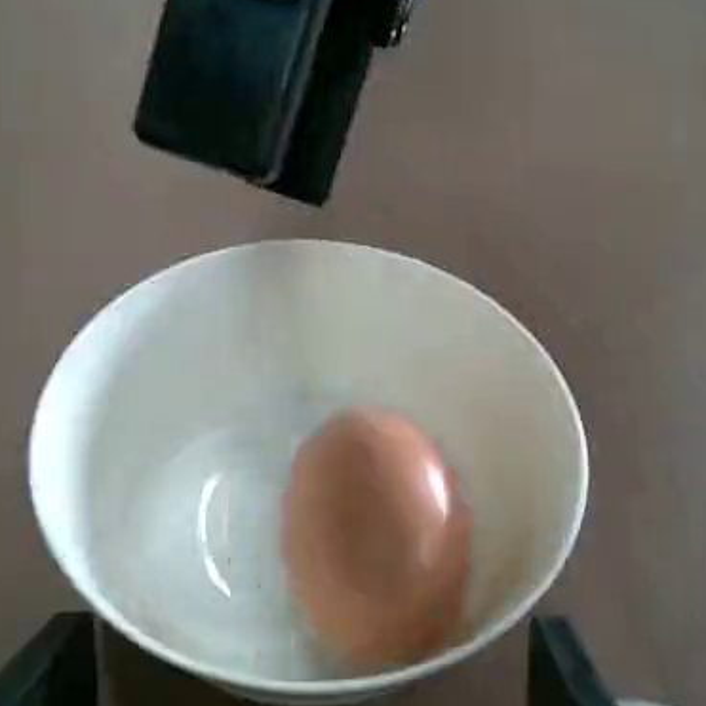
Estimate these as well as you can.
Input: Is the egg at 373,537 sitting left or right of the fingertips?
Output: right
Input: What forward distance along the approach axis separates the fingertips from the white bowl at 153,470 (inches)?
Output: about 0.9 in
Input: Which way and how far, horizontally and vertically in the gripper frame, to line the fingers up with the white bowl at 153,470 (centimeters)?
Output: left: 4.0 cm, up: 2.8 cm
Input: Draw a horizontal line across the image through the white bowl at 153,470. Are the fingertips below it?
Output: yes
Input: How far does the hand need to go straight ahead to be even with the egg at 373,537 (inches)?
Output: about 0.4 in
